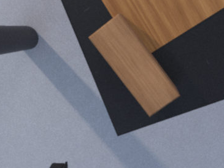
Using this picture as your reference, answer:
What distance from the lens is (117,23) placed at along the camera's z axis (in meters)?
0.24

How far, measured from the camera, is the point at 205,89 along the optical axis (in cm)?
28.5

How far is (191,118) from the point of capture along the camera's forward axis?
1.10m

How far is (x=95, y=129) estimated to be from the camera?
1.16 meters

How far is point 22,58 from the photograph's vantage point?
44.78 inches

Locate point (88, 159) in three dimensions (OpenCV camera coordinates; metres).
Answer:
(-0.100, 0.322, 1.191)

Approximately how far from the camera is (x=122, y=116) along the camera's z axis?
30.3 centimetres

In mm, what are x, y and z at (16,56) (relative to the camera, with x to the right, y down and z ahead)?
(-371, -107, 1140)

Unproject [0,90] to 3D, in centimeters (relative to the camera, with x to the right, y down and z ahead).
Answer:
(-44.9, 2.7, 117.7)

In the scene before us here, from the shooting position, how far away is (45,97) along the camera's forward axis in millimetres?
1158

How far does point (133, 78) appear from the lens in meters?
0.25

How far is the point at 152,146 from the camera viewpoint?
1143 millimetres
